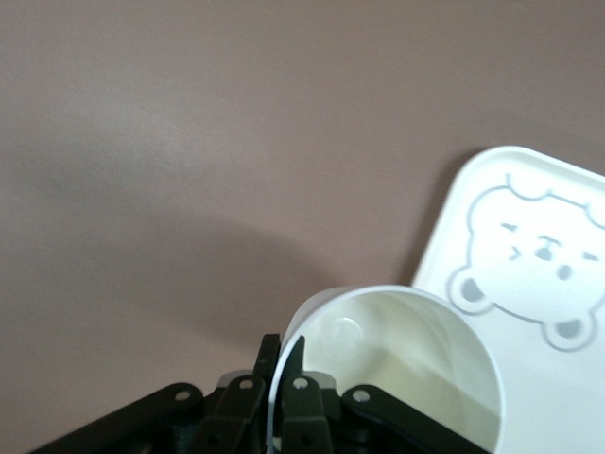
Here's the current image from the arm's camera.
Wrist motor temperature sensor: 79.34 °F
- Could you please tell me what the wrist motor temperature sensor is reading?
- It reads 79.34 °F.
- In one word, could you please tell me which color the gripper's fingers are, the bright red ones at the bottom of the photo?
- Black
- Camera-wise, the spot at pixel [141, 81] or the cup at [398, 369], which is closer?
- The cup at [398, 369].
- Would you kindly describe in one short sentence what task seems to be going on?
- The gripper seems to be picking up a white cup or placing it by the white tray.
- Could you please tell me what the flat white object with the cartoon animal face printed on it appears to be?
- It appears to be a tray with rounded corners.
